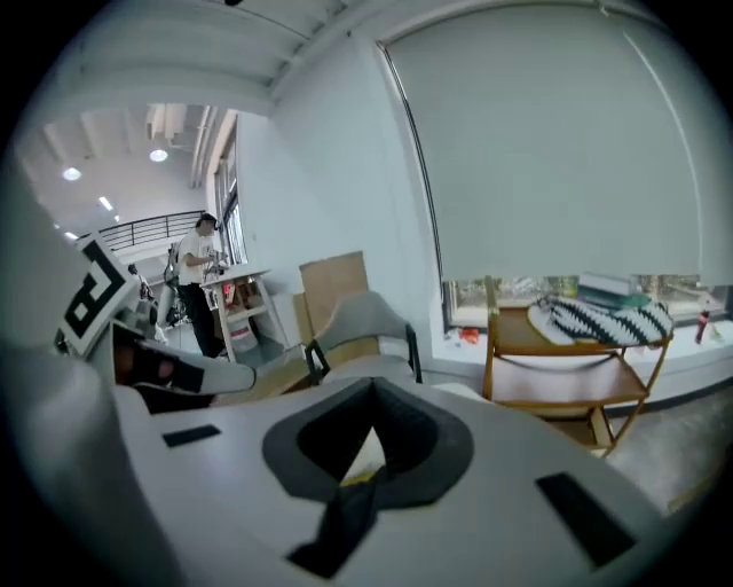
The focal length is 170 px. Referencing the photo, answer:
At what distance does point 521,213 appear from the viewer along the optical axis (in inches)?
24.76

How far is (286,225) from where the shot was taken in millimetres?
1348

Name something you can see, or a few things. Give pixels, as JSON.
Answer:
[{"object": "dark strap", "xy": [344, 522]}]

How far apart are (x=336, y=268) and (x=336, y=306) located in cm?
26.9

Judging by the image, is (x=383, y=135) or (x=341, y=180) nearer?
(x=383, y=135)

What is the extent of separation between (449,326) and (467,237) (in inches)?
22.65

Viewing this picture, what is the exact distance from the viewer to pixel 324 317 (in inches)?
51.81

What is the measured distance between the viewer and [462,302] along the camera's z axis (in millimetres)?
1084

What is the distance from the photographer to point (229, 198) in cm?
279.1

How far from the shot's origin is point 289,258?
1.445m

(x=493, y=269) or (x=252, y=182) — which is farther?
(x=252, y=182)

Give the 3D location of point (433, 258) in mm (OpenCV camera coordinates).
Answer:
(343, -194, 912)

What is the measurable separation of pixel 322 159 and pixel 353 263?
29.14 inches

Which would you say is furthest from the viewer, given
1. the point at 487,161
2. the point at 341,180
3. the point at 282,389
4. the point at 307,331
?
the point at 307,331

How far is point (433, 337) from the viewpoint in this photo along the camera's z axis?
88.2 cm

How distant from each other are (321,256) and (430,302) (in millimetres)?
805

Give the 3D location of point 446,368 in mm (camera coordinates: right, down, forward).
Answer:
(407, 408, 855)

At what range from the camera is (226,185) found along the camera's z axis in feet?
9.947
